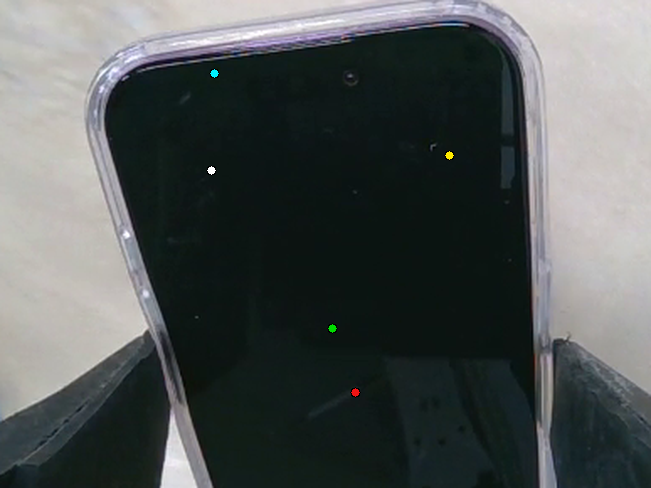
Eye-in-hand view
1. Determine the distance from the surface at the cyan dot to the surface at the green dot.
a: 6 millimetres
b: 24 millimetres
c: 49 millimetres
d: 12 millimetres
c: 49 millimetres
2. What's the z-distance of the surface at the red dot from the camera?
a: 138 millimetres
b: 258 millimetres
a: 138 millimetres
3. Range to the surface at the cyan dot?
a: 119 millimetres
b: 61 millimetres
a: 119 millimetres
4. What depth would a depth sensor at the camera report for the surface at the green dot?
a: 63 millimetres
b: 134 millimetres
b: 134 millimetres
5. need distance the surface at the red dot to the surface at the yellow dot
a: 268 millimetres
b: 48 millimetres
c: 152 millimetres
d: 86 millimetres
b: 48 millimetres
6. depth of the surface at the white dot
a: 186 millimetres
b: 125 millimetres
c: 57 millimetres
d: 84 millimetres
b: 125 millimetres
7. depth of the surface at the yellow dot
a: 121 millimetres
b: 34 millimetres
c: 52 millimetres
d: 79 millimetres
a: 121 millimetres
